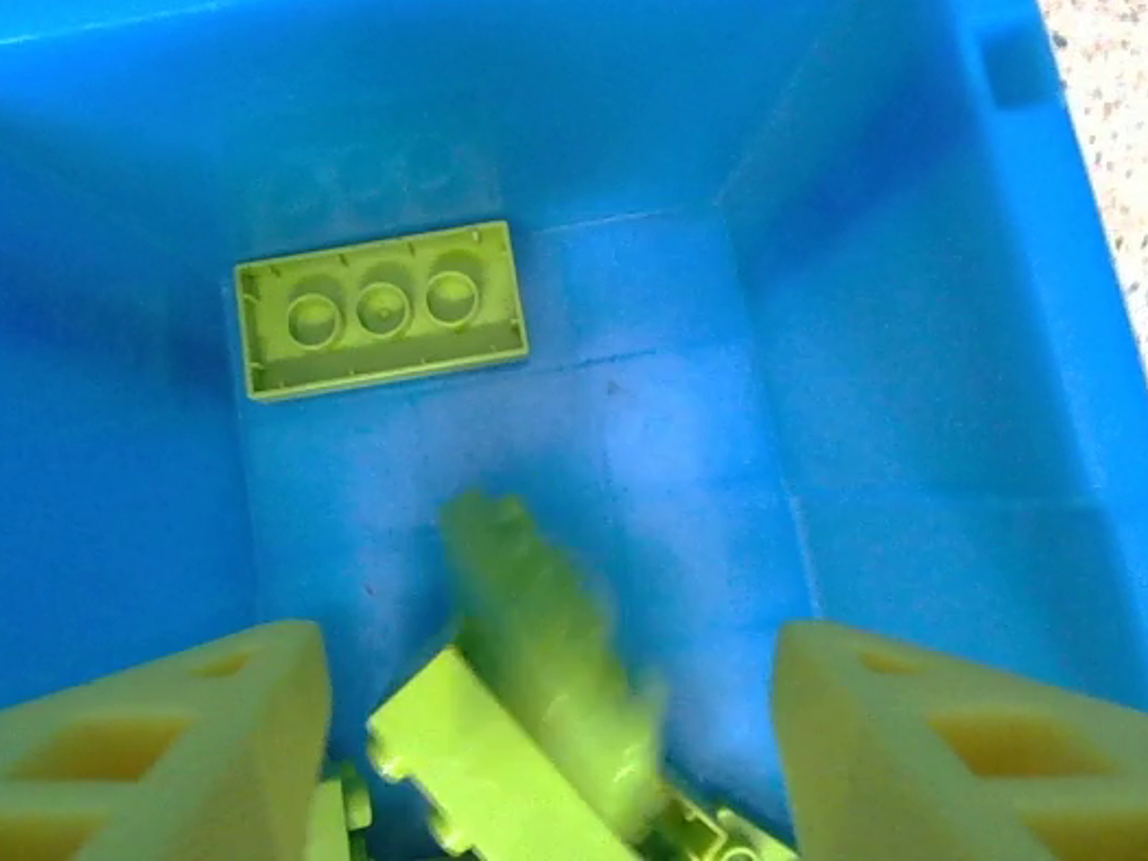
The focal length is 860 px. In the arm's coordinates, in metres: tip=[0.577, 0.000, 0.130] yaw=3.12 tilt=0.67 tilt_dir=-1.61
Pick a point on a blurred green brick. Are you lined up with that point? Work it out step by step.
Blurred green brick: pixel (545, 632)
Spot straight below the gripper: (543, 609)
Error right in the image ≈ 0.000 m
Error up in the image ≈ -0.004 m
Image right, in the arm's axes = (cos(yaw), sin(yaw)) = (cos(3.12), sin(3.12)) = (-1.000, 0.022)
Image up, in the arm's axes = (-sin(yaw), cos(yaw)) = (-0.022, -1.000)
Move = error right * image right + error up * image up = 0.000 * (-1.000, 0.022) + (-0.004) * (-0.022, -1.000) = (0.000, 0.004) m
Goal = tip + move = (0.577, 0.000) + (0.000, 0.004) = (0.577, 0.004) m
Length of the move = sqrt(0.000^2 + 0.004^2) = 0.004 m
Lined up (within 0.02 m)? 0.004 < 0.02, so yes
